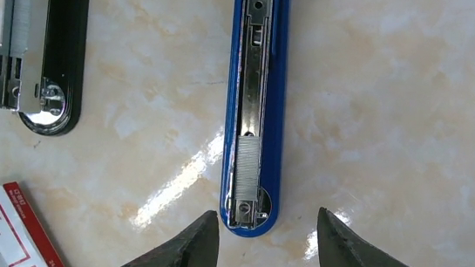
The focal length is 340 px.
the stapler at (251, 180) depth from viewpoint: 7.4 in
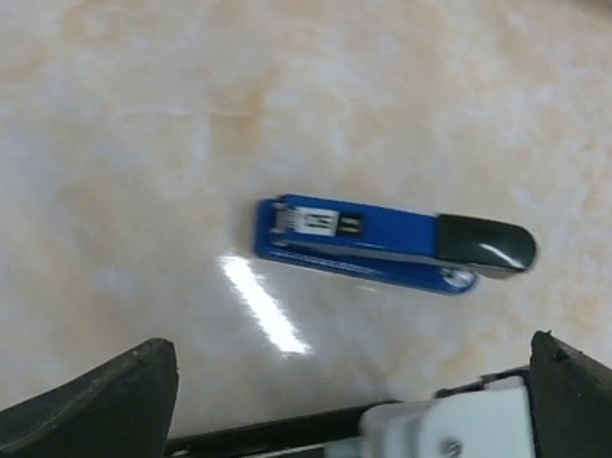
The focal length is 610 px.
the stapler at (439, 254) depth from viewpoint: 12.5 in
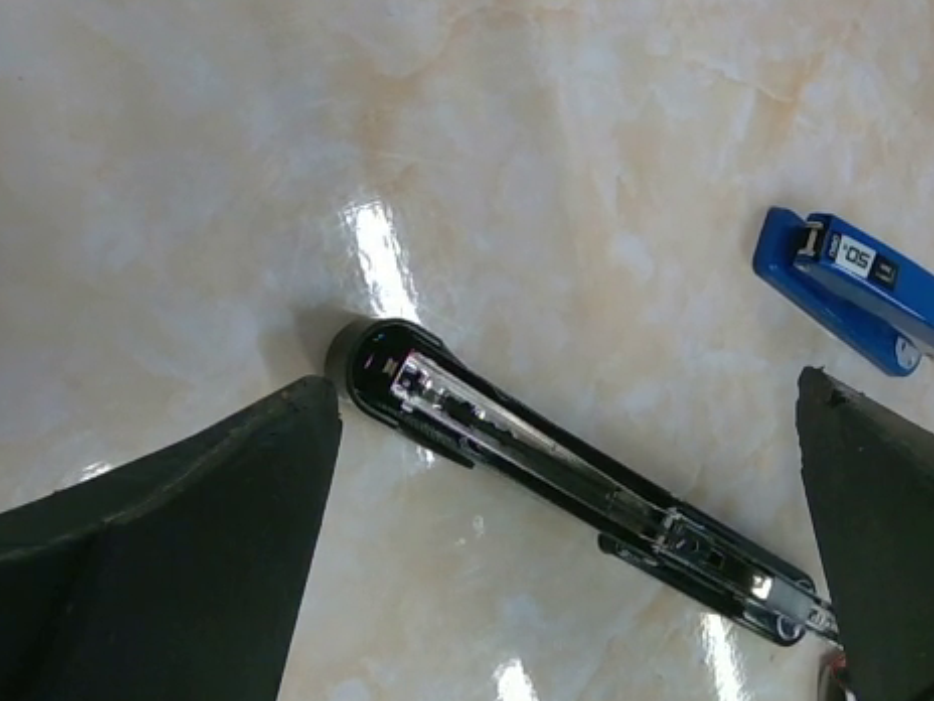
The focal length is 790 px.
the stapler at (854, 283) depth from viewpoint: 13.1 in
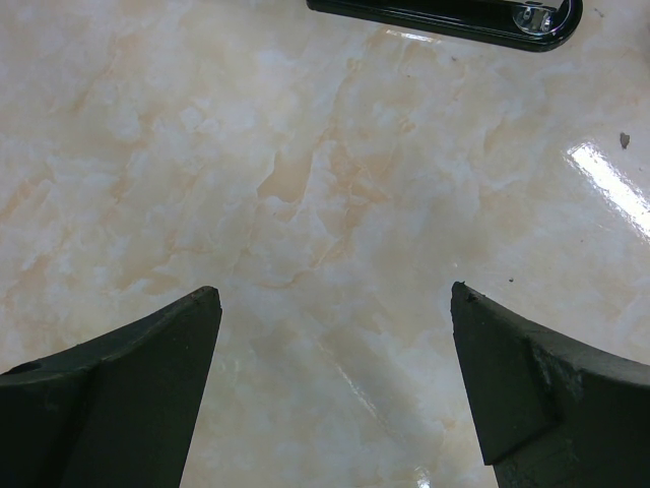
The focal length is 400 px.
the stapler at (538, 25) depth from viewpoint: 8.3 in
